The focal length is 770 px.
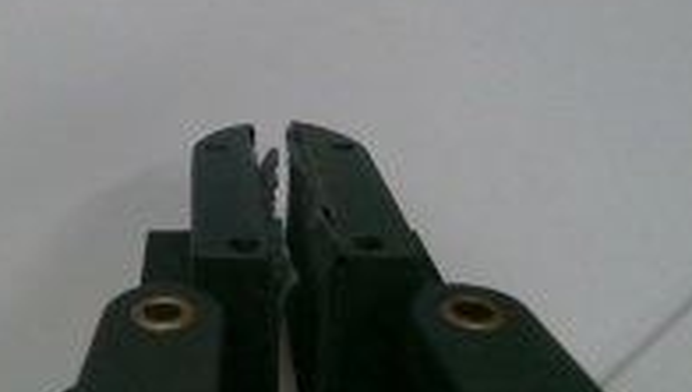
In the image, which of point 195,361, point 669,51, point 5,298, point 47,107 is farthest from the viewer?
point 669,51

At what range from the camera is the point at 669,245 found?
0.123m

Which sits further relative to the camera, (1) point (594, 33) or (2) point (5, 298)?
(1) point (594, 33)

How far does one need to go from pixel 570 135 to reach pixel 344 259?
0.228 feet

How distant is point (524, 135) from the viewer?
132 mm

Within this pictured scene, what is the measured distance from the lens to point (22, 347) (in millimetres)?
98

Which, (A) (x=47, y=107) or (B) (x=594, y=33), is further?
(B) (x=594, y=33)

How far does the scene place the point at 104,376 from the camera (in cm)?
5.9

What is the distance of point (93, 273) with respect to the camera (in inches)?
4.16

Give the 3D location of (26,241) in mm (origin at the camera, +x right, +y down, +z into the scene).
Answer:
(-47, 7, 107)

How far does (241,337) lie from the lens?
0.075 metres

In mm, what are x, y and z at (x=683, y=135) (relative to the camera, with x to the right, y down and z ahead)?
(53, -10, 136)

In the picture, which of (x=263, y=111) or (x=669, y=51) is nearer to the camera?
(x=263, y=111)

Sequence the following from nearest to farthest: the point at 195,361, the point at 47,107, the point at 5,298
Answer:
the point at 195,361
the point at 5,298
the point at 47,107

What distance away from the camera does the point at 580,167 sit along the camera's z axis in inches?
5.11

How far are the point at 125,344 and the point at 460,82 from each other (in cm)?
9.0

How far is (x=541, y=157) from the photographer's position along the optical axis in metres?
0.130

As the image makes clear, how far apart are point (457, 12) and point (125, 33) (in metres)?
0.062

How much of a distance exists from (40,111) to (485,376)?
0.088 metres

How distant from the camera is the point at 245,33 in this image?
5.44 inches

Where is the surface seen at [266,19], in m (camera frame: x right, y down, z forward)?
(-0.015, -0.033, 0.141)

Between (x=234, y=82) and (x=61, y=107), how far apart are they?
0.030m
